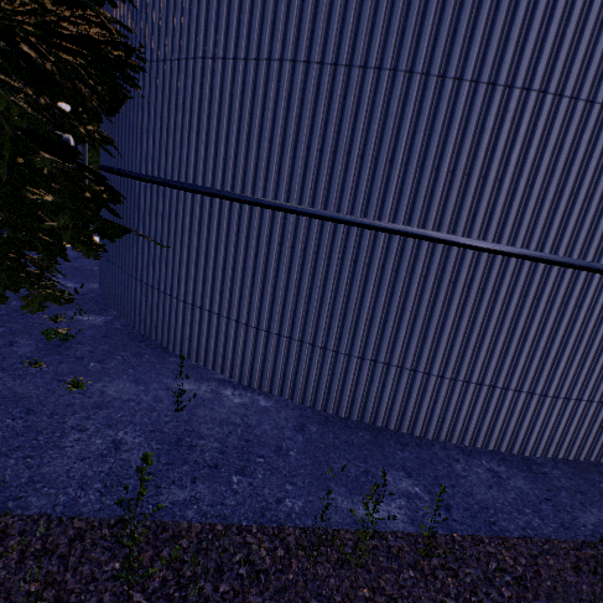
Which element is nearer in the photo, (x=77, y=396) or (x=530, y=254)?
(x=530, y=254)

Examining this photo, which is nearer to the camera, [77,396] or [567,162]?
[567,162]

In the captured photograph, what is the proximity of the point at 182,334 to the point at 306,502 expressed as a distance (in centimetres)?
385

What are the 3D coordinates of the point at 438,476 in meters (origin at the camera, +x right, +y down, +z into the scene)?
(1.73, 2.19, 4.73)

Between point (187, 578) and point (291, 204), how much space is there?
14.2 feet

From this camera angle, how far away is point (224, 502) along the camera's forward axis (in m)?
3.84

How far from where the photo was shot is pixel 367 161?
5.03 meters

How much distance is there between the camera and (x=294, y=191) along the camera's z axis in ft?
17.9

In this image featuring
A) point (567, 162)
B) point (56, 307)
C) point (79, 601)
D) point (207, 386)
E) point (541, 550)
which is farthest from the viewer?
point (56, 307)

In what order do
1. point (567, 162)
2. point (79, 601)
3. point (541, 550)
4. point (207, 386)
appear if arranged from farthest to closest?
point (207, 386), point (567, 162), point (541, 550), point (79, 601)

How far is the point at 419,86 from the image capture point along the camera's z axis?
471cm

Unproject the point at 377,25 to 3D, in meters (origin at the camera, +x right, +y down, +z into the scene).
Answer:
(0.89, -3.15, 4.75)

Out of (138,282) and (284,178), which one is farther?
(138,282)

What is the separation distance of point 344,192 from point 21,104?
459 cm

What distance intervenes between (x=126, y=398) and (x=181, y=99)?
14.5ft

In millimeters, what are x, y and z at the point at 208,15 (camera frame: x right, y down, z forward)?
(-1234, -3845, 5726)

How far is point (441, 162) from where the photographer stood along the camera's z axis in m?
4.80

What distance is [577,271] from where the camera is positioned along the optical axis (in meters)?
4.85

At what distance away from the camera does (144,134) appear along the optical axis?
274 inches

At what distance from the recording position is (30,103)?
613cm

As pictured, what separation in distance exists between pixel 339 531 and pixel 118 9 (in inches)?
350

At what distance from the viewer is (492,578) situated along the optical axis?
322cm

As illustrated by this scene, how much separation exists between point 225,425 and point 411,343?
2.71 metres
